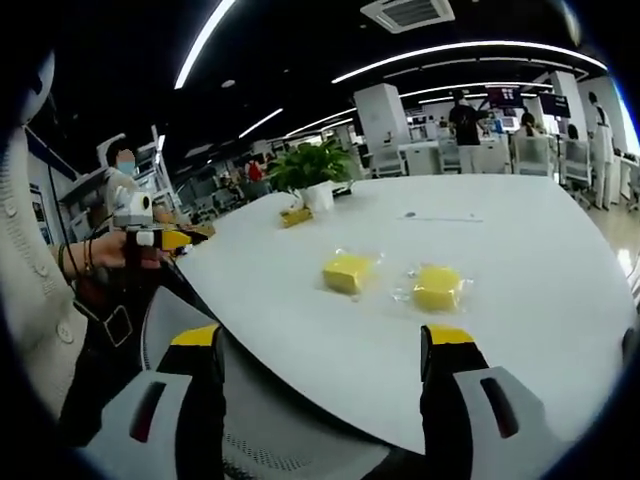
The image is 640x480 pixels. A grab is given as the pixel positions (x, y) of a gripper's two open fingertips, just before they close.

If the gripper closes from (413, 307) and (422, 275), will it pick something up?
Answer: Yes

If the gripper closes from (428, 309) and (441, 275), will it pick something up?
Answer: Yes

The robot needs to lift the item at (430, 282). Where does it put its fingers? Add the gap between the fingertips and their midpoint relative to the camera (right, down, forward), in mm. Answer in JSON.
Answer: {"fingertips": [[411, 299], [462, 297]], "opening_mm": 90, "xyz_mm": [192, 103, 303]}

